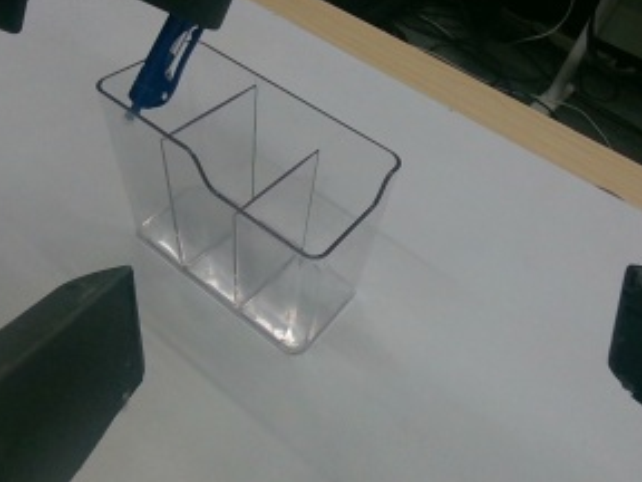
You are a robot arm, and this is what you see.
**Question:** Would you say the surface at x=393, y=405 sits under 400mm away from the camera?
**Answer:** yes

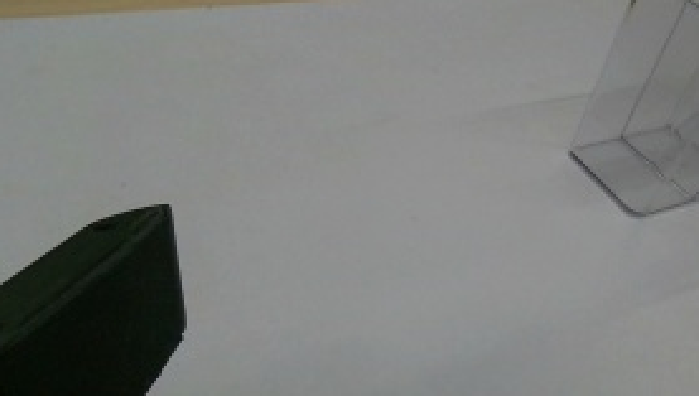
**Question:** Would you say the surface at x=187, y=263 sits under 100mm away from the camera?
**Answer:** no

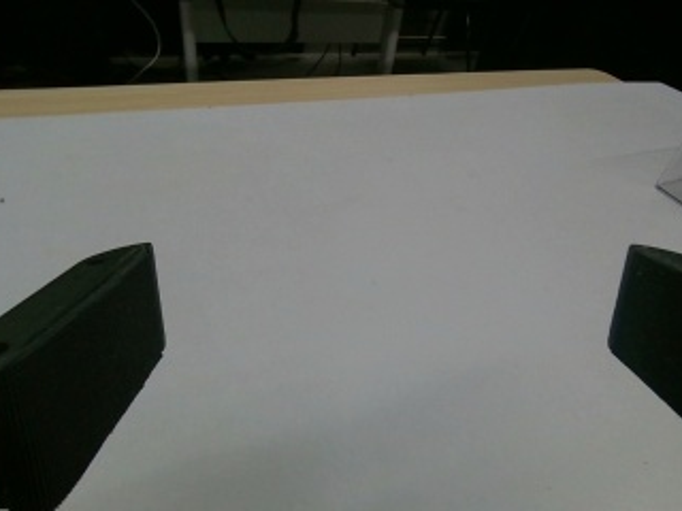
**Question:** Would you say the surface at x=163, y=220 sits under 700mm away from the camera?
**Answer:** yes

